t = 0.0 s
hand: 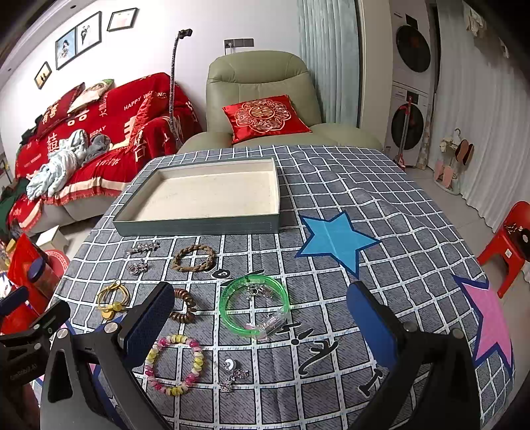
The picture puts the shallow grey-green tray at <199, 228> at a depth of 29 centimeters.
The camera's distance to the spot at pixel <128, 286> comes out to 23 centimeters.
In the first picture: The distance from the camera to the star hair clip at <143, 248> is 28 centimeters.
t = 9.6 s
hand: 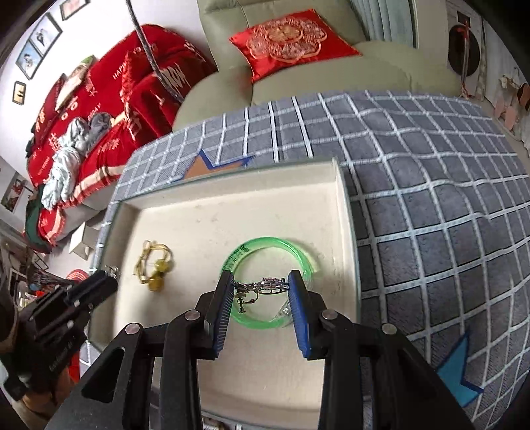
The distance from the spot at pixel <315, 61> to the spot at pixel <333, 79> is 16 centimeters.
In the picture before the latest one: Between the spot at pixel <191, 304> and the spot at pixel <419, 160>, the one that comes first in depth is the spot at pixel <191, 304>.
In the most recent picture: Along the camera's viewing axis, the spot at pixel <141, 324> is 18 centimeters out.
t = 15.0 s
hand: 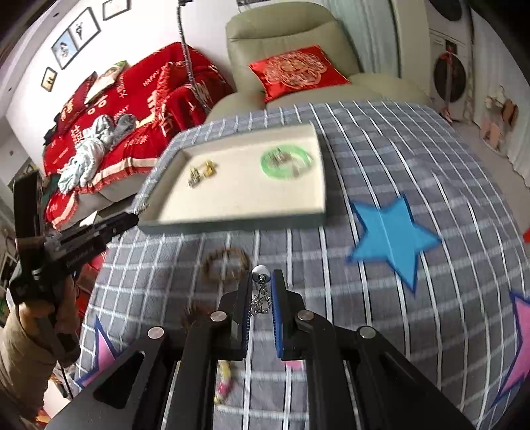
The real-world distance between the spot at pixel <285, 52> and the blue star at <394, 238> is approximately 120 centimeters.
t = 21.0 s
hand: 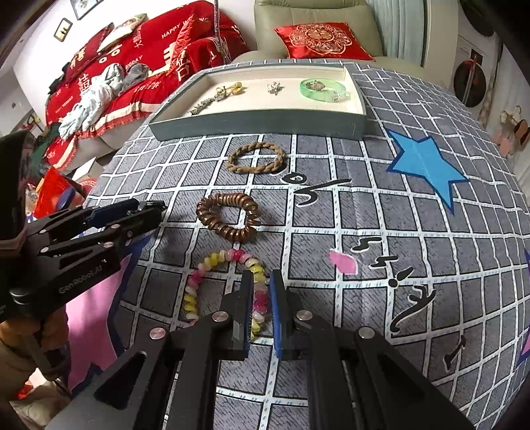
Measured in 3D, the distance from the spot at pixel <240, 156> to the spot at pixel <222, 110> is 12 centimeters.
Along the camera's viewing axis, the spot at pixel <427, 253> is 12 centimeters out.
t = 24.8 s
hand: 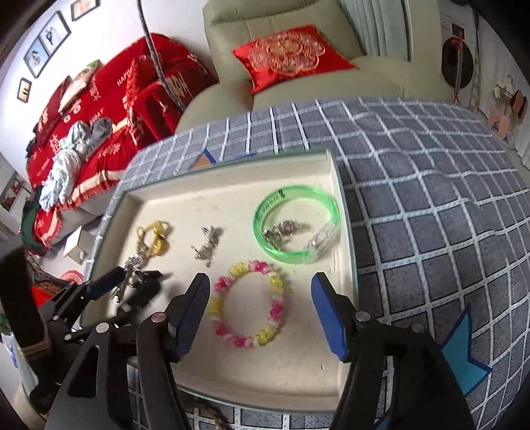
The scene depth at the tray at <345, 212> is 14 centimeters.
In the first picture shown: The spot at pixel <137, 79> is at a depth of 121 centimeters.
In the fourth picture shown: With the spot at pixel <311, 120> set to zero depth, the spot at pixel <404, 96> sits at 6 centimeters.
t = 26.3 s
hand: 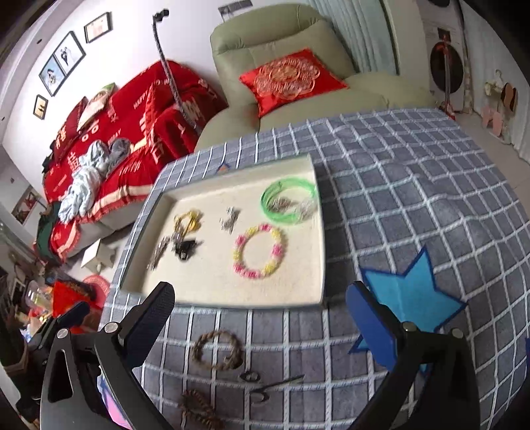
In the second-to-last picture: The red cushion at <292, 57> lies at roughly 55 centimeters from the camera.
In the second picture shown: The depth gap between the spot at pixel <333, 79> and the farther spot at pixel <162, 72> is 21 centimeters.
